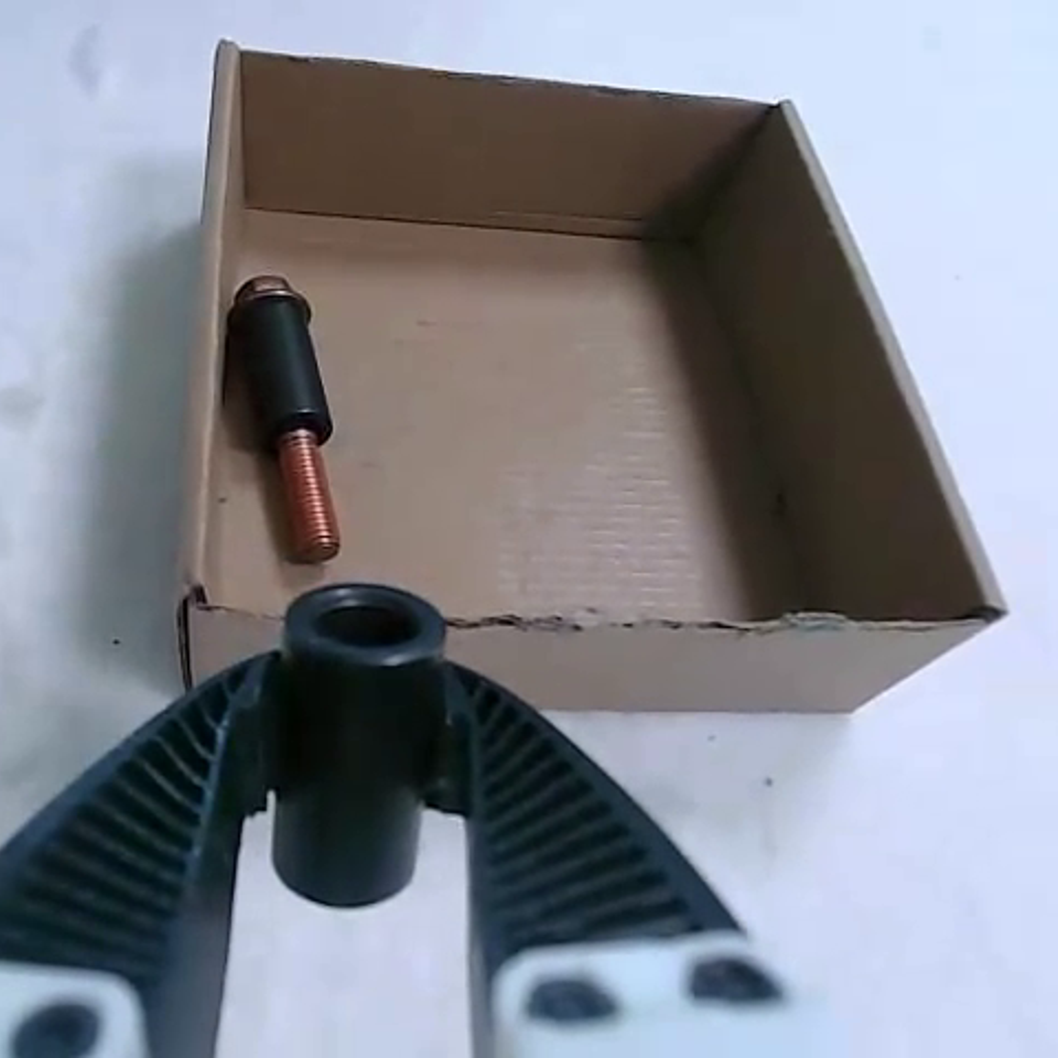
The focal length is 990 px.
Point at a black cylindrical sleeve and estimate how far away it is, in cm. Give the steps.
Position in the image: (360, 752)
Edge pixels: (358, 907), (365, 585)
Size in pixels = sqrt((365 - 358)^2 + (907 - 585)^2) = 322 px
Actual size ≈ 4.4 cm
Distance from the camera = focal length * actual size / size in pixels = 990 * 4.4 / 322 = 13.5 cm
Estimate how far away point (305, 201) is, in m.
0.297
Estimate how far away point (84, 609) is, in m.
0.222
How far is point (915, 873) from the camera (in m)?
0.217
